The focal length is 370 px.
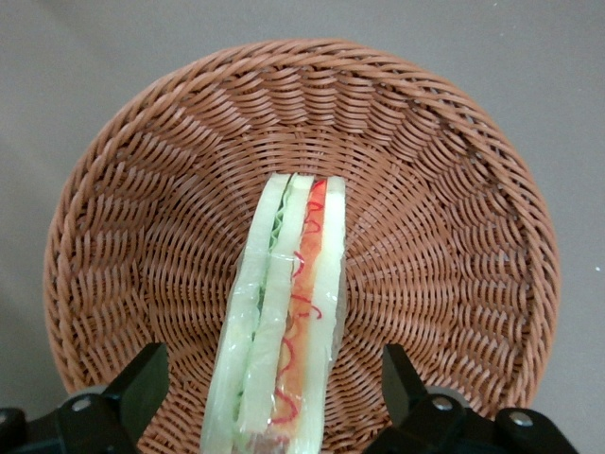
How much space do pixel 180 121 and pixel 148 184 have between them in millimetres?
48

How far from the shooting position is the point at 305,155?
0.23 m

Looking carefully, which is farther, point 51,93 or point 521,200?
point 51,93

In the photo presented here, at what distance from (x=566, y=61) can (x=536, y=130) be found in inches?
1.86

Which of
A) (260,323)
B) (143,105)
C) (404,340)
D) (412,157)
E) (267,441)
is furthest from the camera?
(404,340)

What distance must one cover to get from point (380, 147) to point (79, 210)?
18.3cm

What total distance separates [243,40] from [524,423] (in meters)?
0.25

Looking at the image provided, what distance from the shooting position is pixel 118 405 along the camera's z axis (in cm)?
11.2

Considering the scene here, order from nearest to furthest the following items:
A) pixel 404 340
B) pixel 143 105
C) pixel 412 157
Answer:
1. pixel 143 105
2. pixel 412 157
3. pixel 404 340

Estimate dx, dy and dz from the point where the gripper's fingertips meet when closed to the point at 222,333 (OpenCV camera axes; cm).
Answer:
(-2.6, -0.6, 0.5)

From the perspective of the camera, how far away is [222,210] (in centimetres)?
24.2

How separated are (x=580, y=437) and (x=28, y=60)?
0.48 meters

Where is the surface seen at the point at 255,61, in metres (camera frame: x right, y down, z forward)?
(-0.025, -0.087, 0.187)

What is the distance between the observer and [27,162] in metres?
0.25

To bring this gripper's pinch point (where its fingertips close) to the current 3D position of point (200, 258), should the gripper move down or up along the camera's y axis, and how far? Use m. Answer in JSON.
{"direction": "up", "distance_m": 0.034}

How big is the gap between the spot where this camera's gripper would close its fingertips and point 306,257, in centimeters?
4.6

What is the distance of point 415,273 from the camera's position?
0.800ft

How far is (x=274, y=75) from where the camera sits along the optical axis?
19.6 cm

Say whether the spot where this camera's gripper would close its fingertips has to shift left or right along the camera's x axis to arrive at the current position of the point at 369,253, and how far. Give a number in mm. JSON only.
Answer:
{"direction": "right", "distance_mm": 54}

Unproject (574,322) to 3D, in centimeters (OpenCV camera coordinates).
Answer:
(19.7, 6.6, 26.7)

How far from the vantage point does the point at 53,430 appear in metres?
0.10

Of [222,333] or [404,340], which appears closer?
[222,333]

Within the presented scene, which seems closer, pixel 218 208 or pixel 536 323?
pixel 536 323

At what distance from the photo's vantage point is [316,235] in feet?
0.62

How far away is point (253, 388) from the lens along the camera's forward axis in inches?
5.73

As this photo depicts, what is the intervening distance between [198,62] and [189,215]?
3.74 inches

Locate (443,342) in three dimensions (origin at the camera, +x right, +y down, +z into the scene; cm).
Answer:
(9.6, 7.6, 25.2)
